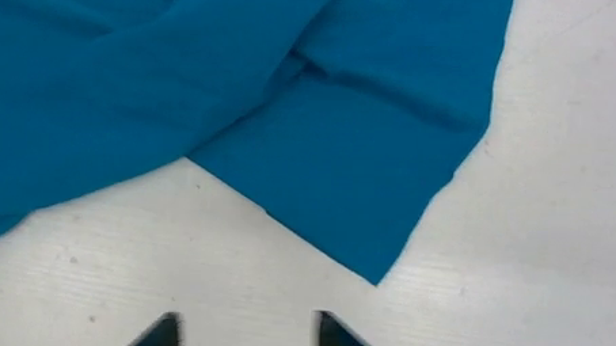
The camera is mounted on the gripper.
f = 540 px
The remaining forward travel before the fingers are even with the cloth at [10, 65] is 18 cm.
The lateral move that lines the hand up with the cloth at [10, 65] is 13 cm left.
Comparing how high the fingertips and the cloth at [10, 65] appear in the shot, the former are lower.
